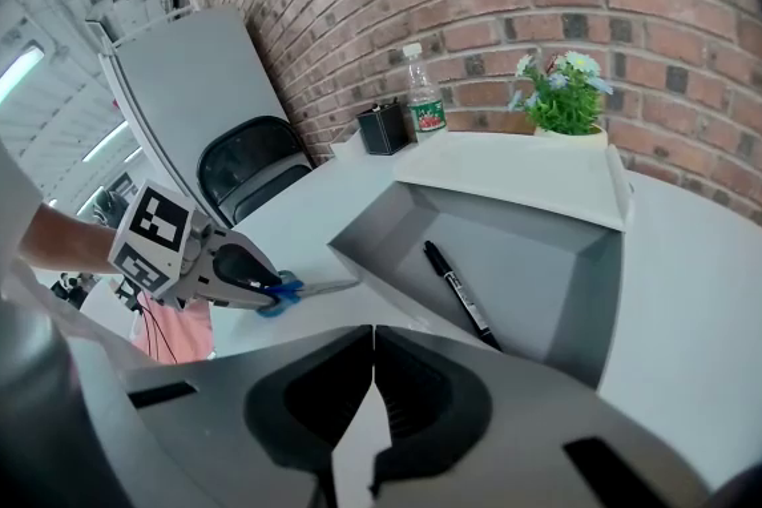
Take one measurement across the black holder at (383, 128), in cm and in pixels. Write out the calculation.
True size ≈ 11.5 cm
Edges: (361, 136), (404, 124)
Apparent size = √((404 − 361)² + (136 − 124)²) = 45 px
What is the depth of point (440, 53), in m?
0.328
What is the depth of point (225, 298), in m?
0.182
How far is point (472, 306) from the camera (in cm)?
15.2
